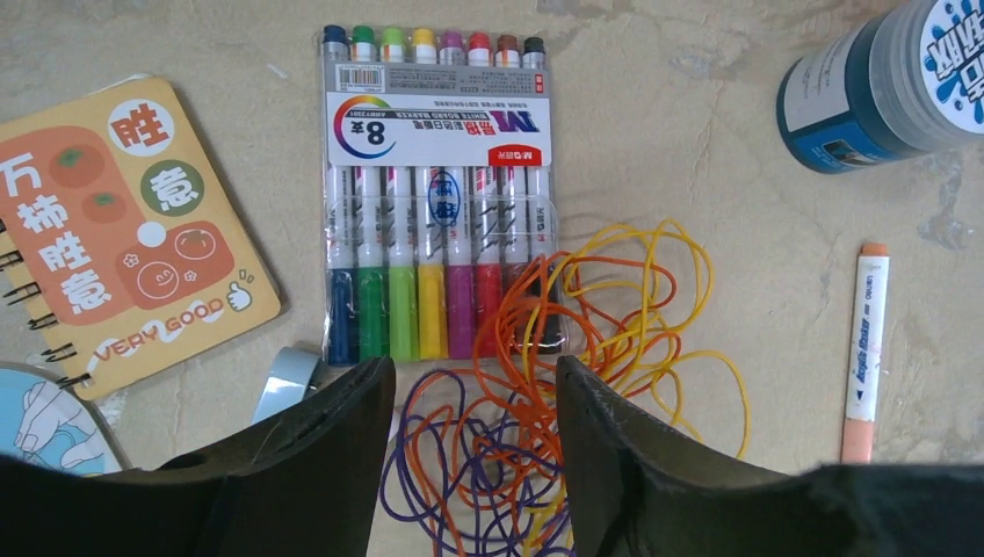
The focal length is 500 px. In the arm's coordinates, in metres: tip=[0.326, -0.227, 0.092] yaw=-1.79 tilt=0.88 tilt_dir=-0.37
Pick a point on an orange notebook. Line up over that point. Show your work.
Orange notebook: pixel (131, 263)
Going straight down, the gripper lands at: (452, 347)
Gap right in the image ≈ -0.123 m
Gap up in the image ≈ 0.032 m
Image right, in the arm's axes = (cos(yaw), sin(yaw)) = (cos(-1.79), sin(-1.79)) = (-0.217, -0.976)
Image up, in the arm's axes = (-sin(yaw), cos(yaw)) = (0.976, -0.217)
Move = gap right × image right + gap up × image up = -0.123 × (-0.217, -0.976) + 0.032 × (0.976, -0.217) = (0.058, 0.113) m
New position = tip + move = (0.326, -0.227) + (0.058, 0.113) = (0.384, -0.114) m
Length of the move = √(0.058² + 0.113²) = 0.127 m
Lined up before moving (within 0.02 m)? 0.127 ≥ 0.02, so no
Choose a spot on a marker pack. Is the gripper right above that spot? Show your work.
Marker pack: pixel (435, 95)
Going straight down, the gripper lands at: (452, 347)
Gap right in the image ≈ -0.009 m
Gap up in the image ≈ 0.105 m
Image right, in the arm's axes = (cos(yaw), sin(yaw)) = (cos(-1.79), sin(-1.79)) = (-0.217, -0.976)
Image up, in the arm's axes = (-sin(yaw), cos(yaw)) = (0.976, -0.217)
Move = gap right × image right + gap up × image up = -0.009 × (-0.217, -0.976) + 0.105 × (0.976, -0.217) = (0.104, -0.014) m
New position = tip + move = (0.326, -0.227) + (0.104, -0.014) = (0.430, -0.241) m
Length of the move = √(0.104² + (-0.014)²) = 0.105 m
Lined up (within 0.02 m)? 0.105 ≥ 0.02, so no
